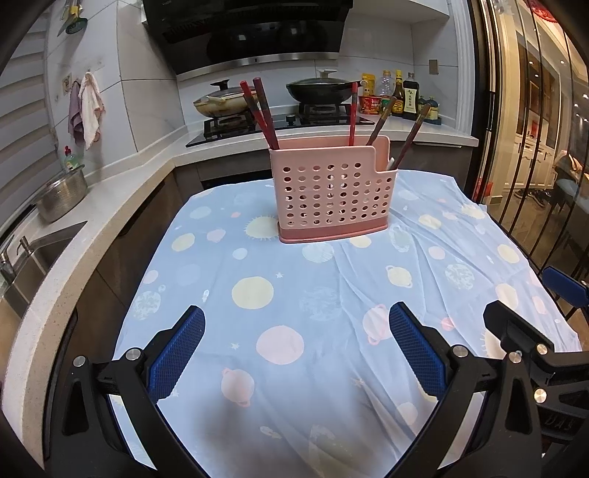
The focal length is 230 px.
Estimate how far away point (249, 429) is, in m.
0.147
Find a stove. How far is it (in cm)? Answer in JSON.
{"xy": [309, 115], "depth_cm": 91.8}
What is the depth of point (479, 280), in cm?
24.8
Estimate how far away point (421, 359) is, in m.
0.073
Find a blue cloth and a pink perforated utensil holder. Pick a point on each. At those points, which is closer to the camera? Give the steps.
Blue cloth: pixel (297, 379), depth ~ 18.8 cm
Pink perforated utensil holder: pixel (334, 188), depth ~ 30.1 cm
Comparison: 18.8 < 30.1
Closer: blue cloth
